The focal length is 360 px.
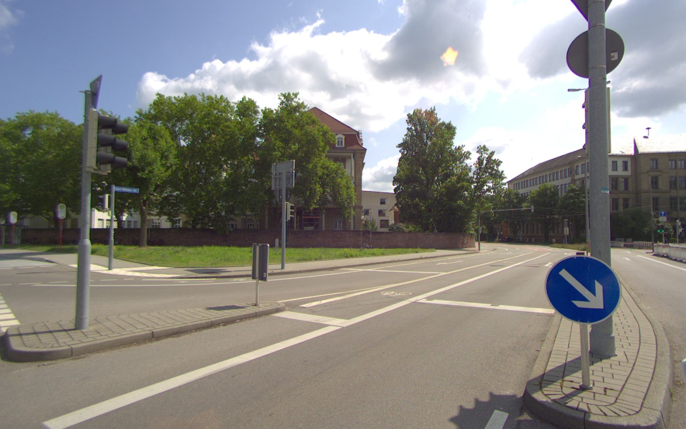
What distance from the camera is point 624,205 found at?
74125 mm

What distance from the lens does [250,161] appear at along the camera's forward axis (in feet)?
150

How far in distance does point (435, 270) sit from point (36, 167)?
54.1 metres

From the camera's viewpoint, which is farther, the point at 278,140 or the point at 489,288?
the point at 278,140

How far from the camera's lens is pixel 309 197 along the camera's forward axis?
141ft

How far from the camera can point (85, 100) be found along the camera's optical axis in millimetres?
5538

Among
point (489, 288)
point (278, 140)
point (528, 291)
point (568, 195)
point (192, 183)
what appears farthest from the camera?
point (568, 195)

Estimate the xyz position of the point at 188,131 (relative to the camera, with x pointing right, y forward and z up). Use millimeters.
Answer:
(-17602, 41520, 9122)

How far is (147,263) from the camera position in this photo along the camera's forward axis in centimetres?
1678

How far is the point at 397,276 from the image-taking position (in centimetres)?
1335

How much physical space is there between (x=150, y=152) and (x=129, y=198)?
64.8ft

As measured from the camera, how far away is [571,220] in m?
78.0

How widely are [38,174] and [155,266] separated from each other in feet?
130

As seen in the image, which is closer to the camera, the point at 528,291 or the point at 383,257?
the point at 528,291

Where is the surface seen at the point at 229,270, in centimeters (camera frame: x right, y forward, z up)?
(-474, 1517, -224)

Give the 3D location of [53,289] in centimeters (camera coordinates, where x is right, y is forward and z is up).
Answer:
(-751, 952, -187)

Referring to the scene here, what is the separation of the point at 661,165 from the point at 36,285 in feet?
341

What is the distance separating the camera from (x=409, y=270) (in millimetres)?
15868

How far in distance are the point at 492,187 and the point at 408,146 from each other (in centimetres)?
1458

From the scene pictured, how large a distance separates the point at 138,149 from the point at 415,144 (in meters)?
43.3

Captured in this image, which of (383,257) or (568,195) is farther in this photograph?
(568,195)

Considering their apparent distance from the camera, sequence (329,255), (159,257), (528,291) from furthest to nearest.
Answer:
(329,255), (159,257), (528,291)

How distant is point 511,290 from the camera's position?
364 inches
